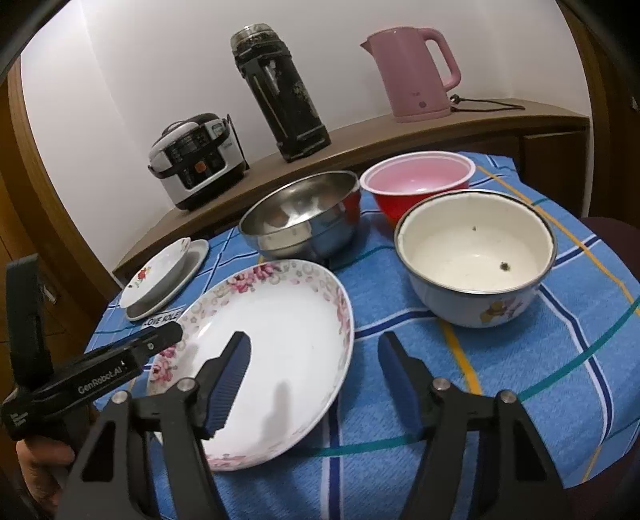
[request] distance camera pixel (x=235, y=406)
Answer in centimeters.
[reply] Approx. 14.3 cm
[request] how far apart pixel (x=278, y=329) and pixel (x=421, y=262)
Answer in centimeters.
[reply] Approx. 11.8 cm
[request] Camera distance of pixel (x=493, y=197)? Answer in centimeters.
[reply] Approx. 13.7 cm
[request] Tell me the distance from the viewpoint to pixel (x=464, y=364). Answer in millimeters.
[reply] Approx. 109 mm
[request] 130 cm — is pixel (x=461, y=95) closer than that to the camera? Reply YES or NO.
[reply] YES
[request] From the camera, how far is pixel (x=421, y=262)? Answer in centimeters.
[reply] Approx. 16.0 cm
